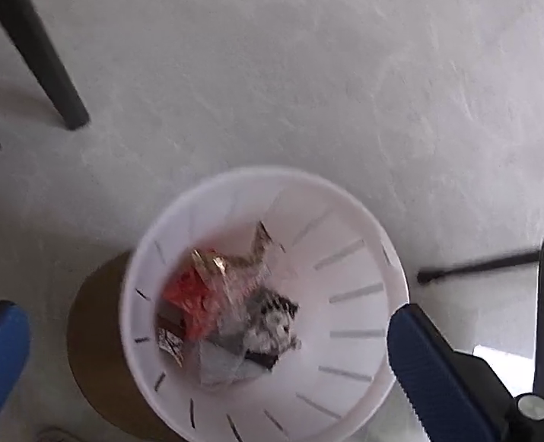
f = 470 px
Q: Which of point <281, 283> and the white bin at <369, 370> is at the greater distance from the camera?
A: Point <281, 283>.
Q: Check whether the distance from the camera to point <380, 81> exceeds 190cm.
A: No.
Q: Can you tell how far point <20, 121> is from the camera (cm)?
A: 89.4cm.
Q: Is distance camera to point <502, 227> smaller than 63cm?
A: No.
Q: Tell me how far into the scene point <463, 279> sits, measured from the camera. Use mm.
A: 1033mm.
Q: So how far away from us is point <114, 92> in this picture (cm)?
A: 95.4cm.
